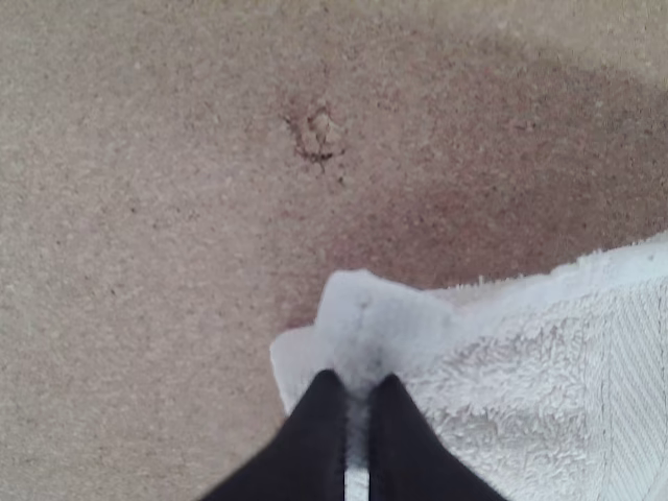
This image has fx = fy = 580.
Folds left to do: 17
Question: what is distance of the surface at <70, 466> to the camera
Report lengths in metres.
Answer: 0.143 m, roughly.

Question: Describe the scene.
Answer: A white terry towel lies at the lower right on a brownish, speckled surface, with dark gripper fingers at its corner. The surface has a small chipped or marked spot near the top, and a soft shadow falls beside the towel.

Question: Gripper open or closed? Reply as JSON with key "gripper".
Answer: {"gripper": "closed"}

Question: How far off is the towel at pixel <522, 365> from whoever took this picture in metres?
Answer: I'd say 0.144 m.

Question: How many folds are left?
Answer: 17 folds

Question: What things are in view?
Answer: A white towel, dark gripper fingers and a brownish speckled surface with a small damaged spot are in view.

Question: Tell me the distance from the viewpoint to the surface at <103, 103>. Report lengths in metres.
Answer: About 0.128 m from the camera.

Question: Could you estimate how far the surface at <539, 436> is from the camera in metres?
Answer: That's 0.149 m.

